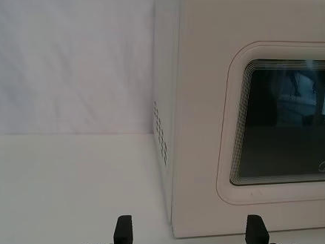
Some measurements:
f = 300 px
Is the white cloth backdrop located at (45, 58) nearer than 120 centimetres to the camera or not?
yes
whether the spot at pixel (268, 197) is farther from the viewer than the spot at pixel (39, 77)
no
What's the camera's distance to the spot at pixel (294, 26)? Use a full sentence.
Looking through the camera, the spot at pixel (294, 26) is about 22.5 centimetres away.
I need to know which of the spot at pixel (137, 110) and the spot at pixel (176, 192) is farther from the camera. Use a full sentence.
Of the spot at pixel (137, 110) and the spot at pixel (176, 192), the more distant from the viewpoint is the spot at pixel (137, 110).
